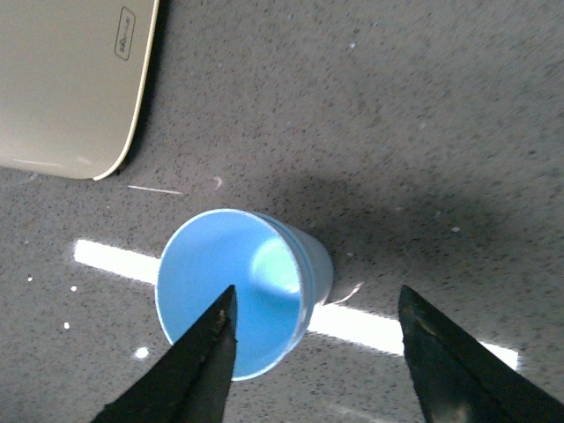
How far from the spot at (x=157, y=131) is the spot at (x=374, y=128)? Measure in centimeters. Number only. 18.5
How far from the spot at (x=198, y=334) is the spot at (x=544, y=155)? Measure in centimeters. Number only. 21.0
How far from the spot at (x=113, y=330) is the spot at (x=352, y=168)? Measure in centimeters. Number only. 24.7
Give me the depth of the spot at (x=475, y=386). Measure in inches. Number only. 2.6
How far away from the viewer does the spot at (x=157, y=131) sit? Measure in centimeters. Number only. 30.4
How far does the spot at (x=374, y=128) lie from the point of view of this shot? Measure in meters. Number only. 0.232
